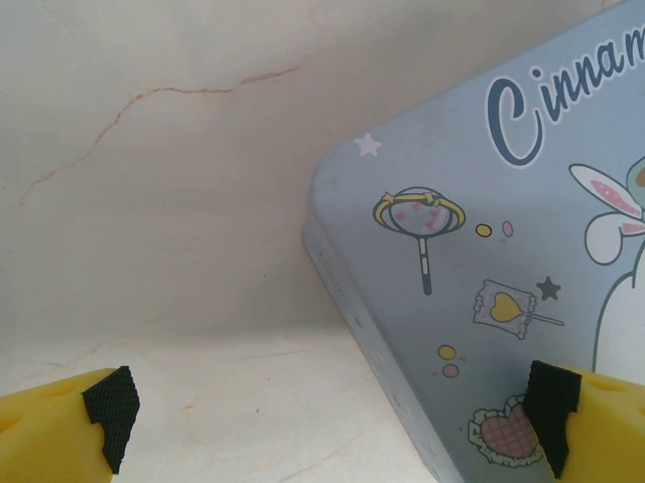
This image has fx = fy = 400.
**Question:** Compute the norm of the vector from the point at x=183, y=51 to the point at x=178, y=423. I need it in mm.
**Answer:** 154 mm.

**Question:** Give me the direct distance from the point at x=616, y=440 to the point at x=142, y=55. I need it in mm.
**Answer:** 199 mm.

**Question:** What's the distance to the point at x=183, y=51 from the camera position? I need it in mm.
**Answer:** 171 mm.

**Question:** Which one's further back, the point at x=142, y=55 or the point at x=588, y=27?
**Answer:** The point at x=142, y=55.

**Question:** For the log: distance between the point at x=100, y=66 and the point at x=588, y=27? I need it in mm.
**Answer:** 180 mm.

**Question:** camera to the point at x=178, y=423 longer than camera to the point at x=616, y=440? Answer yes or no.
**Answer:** Yes.

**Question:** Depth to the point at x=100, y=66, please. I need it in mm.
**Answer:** 167 mm.

